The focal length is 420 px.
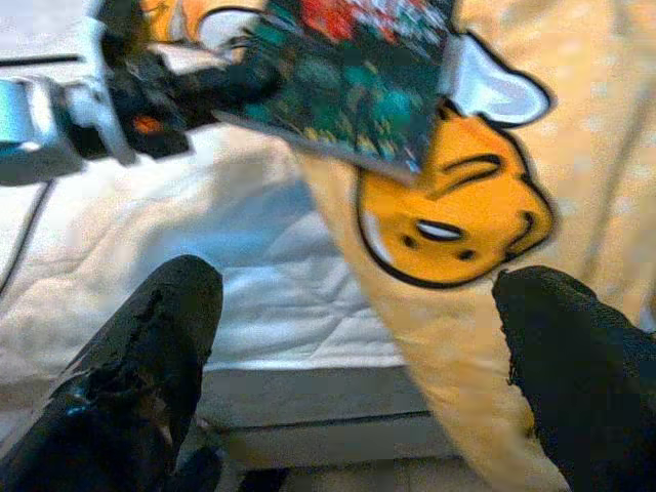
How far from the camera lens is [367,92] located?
0.276 m

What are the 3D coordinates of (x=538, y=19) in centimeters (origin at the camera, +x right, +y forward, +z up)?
(14.8, 29.3, 15.8)

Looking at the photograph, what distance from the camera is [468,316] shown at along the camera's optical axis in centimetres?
24.8

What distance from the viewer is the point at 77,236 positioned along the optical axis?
37.4 centimetres

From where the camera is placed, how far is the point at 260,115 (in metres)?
0.264

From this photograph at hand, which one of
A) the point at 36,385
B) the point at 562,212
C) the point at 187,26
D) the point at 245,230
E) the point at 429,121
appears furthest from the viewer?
the point at 187,26

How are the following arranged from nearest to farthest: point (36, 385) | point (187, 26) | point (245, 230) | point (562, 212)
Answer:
point (562, 212), point (245, 230), point (36, 385), point (187, 26)

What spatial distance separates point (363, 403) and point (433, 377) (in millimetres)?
203

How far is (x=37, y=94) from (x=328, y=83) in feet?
0.553

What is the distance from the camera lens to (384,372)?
373mm

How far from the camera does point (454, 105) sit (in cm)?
29.2

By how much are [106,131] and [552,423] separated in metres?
0.255

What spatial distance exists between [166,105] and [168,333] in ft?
0.659

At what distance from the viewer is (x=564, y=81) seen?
0.855ft

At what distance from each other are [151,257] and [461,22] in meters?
0.314

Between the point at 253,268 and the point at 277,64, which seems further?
the point at 253,268

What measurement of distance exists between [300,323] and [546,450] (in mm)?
274

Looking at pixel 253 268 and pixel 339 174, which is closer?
pixel 339 174

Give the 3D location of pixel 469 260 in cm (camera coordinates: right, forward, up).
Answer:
(8.4, 24.9, -1.1)

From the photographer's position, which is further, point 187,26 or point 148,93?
point 187,26

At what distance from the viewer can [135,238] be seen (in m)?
0.355

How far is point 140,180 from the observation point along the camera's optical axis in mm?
385

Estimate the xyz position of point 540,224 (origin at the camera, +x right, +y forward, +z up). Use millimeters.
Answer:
(120, 236, 10)
